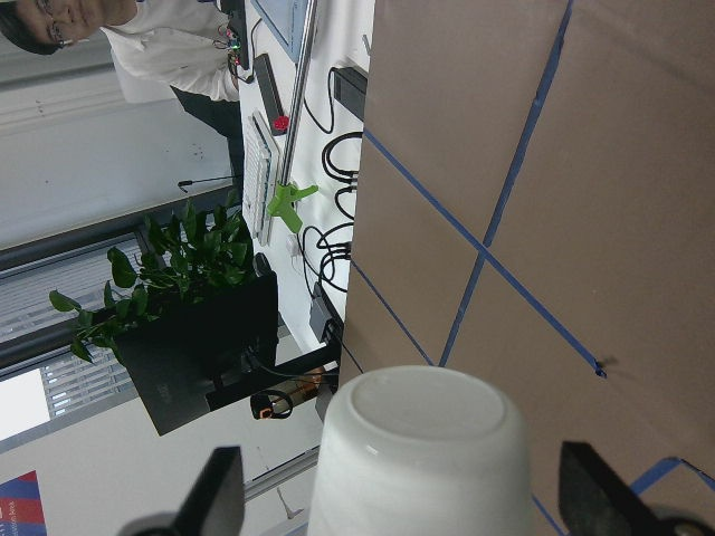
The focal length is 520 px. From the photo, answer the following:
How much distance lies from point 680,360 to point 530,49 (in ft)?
0.839

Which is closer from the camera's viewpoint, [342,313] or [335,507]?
[335,507]

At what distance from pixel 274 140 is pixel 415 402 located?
1.078m

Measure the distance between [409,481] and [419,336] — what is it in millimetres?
596

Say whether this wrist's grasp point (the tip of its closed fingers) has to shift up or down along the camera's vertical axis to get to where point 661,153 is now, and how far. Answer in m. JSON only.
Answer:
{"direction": "up", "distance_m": 0.132}

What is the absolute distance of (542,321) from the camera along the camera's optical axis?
1.598ft

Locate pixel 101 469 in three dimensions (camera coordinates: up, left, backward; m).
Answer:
(-0.908, 1.163, -2.278)

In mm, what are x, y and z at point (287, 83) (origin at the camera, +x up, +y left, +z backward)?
(345, 145, -981)

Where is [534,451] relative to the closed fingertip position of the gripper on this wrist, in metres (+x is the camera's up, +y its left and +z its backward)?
(-0.147, -0.178, -0.412)

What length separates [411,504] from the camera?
127 millimetres

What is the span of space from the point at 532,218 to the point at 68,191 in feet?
11.358

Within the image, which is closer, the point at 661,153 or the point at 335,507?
the point at 335,507

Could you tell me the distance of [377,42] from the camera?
560 mm

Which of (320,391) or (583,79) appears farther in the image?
(320,391)

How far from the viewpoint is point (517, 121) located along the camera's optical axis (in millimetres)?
429

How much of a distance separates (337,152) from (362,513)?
0.766m

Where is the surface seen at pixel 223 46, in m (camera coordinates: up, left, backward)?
(0.611, 0.391, -1.442)

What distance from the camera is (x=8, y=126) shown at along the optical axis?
2883mm

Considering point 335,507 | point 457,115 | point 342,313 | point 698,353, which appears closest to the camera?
point 335,507

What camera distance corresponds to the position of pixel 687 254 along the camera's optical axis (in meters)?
0.341

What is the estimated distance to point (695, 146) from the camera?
0.313 metres

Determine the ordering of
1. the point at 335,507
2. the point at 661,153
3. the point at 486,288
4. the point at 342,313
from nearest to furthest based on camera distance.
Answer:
the point at 335,507 < the point at 661,153 < the point at 486,288 < the point at 342,313

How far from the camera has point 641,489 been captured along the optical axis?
0.450m

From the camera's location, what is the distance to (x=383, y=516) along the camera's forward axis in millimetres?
130

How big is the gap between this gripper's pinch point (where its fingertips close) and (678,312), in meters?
0.292

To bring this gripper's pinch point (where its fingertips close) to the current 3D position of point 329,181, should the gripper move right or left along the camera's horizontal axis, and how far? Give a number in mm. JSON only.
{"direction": "left", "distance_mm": 76}

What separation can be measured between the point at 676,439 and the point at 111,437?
8.259ft
